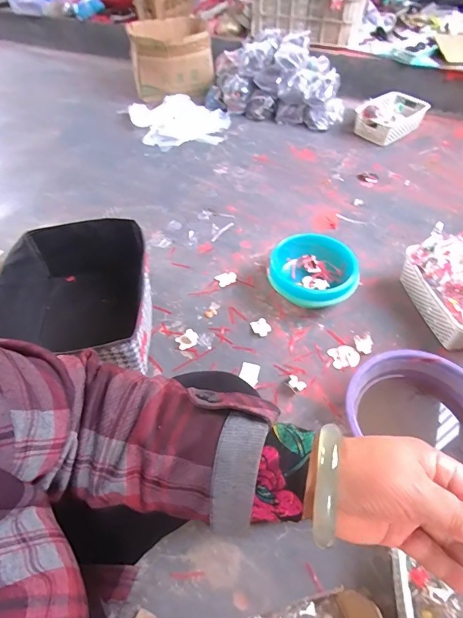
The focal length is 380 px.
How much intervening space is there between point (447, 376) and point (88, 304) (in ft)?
2.99

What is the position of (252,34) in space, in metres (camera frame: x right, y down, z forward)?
(0.096, -1.257, 1.753)

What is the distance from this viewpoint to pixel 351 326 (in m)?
1.01

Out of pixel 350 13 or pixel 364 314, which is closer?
pixel 364 314

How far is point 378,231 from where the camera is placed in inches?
49.36

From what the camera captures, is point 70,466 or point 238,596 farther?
point 238,596

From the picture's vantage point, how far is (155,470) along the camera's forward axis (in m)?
0.27

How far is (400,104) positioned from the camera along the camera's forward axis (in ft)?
5.39

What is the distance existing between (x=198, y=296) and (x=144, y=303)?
255 mm

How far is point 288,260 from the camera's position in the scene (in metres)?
1.09

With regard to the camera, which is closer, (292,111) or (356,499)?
(356,499)

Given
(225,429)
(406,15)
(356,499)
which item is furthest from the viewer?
(406,15)

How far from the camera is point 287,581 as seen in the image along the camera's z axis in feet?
2.19

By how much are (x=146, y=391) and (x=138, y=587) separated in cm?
57.2

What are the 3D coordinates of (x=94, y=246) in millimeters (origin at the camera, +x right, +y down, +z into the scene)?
(-386, -175, 1076)

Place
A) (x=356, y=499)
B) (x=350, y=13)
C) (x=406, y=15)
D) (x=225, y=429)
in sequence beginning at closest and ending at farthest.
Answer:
(x=356, y=499) → (x=225, y=429) → (x=350, y=13) → (x=406, y=15)

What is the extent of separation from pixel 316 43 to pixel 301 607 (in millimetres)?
2028

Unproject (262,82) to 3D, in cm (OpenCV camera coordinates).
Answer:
(13.0, -96.1, 162.7)

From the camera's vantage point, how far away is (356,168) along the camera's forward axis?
1.48 meters

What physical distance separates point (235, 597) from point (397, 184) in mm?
1374

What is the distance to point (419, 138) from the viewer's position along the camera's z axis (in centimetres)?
164.3

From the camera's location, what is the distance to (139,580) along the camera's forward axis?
67.4 centimetres

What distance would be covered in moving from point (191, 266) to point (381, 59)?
4.356ft
